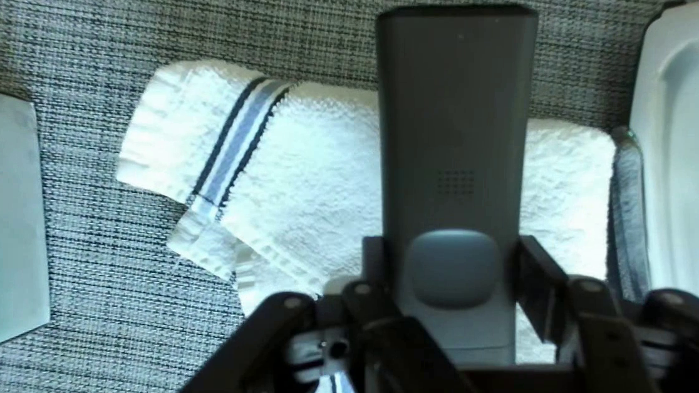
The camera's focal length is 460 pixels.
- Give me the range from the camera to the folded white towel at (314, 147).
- 19.7 centimeters
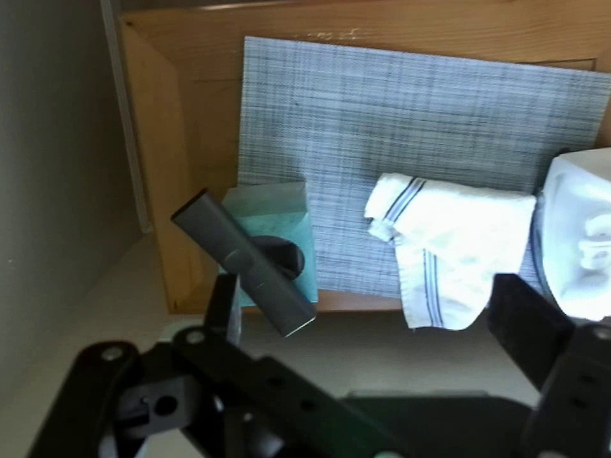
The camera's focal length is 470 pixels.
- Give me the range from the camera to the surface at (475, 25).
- 56.1 centimeters
